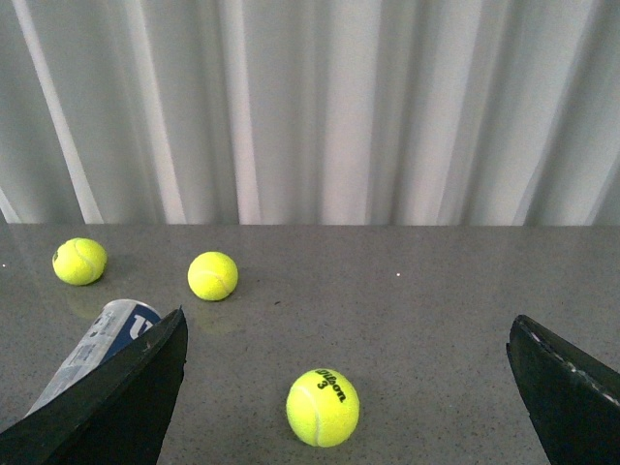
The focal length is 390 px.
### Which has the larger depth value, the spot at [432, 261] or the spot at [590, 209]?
the spot at [590, 209]

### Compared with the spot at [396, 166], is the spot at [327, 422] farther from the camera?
nope

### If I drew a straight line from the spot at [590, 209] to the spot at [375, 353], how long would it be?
565 mm

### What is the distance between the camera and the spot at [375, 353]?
460 mm

